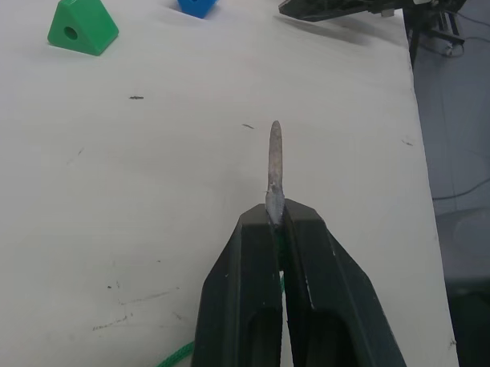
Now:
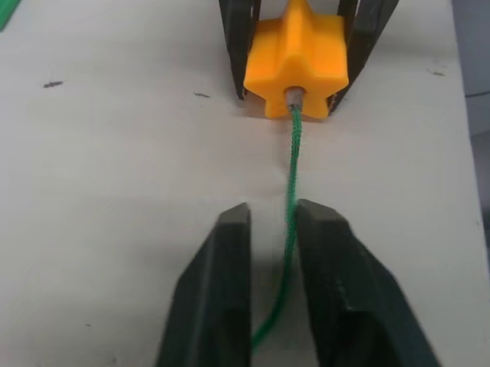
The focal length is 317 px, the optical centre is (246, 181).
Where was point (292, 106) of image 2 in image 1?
moved
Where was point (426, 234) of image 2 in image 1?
[399, 240]
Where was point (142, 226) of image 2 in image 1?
[200, 200]
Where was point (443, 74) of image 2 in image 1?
[412, 145]
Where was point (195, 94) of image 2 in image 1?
[242, 125]
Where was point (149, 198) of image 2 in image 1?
[206, 183]
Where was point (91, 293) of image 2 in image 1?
[159, 239]
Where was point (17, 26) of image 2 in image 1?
[111, 55]
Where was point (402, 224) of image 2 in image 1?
[383, 231]
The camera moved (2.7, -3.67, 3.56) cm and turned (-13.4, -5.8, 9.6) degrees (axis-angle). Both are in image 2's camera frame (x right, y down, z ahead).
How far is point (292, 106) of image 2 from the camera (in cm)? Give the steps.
In image 1: it moved, so can't triangulate
Depth ≈ 10.6 cm
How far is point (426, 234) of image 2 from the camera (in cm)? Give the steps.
In image 1: (399, 240)
Lens distortion: small
With the camera's turn undone = (399, 240) rotated by (13.4, 5.8, -9.6) degrees = (441, 136)
Shift in y = 136 - 234 = -98 px
Pixels from centre = 136 - 181 = -45 px
Depth = (focal length * move down - pixels from centre * move ahead) / shift = (317 * (-3.67) - (-45) * 3.56) / (-98) = (-1163.39 - (-160.2)) / (-98) = -1003.19 / (-98) = 10.2 cm
